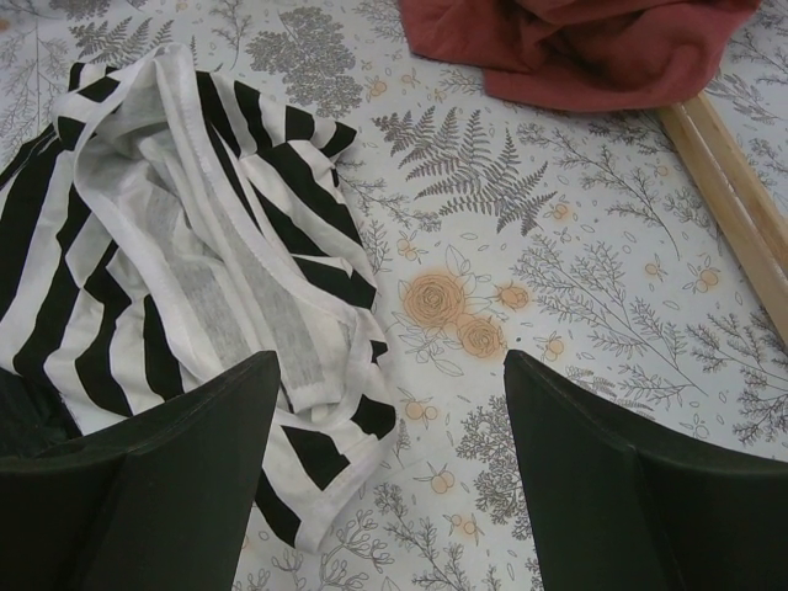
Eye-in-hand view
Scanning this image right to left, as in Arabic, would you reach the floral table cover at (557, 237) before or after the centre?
Before
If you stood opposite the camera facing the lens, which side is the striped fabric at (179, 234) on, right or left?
Right
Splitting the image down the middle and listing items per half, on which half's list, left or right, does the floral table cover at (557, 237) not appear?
Left
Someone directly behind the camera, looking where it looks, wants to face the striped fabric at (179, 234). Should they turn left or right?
Left
